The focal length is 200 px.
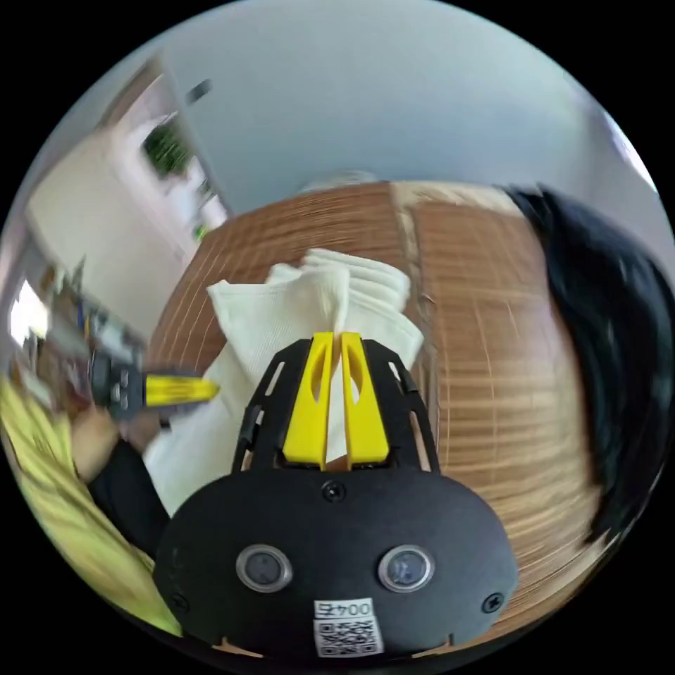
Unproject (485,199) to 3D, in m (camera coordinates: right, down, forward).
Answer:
(0.463, -0.439, 0.418)

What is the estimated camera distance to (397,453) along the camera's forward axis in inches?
2.27

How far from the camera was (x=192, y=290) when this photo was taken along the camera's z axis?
0.532 m

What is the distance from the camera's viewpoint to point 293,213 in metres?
0.568

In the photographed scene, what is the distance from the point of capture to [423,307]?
0.305m

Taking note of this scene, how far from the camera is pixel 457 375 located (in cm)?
23.8

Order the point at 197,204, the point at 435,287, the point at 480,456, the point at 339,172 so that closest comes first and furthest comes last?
the point at 480,456 < the point at 435,287 < the point at 339,172 < the point at 197,204

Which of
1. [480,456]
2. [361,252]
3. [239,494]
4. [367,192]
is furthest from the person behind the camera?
[367,192]

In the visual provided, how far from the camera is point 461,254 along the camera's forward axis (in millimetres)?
345

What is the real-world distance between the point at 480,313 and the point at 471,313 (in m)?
0.018

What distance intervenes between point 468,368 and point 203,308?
610mm

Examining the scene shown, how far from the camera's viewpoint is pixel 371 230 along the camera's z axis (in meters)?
0.444

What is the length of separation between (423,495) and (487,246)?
0.508 meters

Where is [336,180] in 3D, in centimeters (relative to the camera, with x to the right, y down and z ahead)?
(-0.8, -80.6, 82.9)

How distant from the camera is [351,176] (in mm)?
828

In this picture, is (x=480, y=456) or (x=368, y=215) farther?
(x=368, y=215)

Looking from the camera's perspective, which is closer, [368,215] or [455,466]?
[455,466]

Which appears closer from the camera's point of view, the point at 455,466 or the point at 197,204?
the point at 455,466

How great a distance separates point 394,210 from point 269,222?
0.410 metres

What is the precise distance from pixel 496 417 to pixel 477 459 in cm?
6.2

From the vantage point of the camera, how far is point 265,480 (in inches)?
1.79

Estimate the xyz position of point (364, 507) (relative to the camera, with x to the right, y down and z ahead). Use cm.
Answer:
(0.7, 4.4, 3.9)

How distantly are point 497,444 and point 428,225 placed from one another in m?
0.474
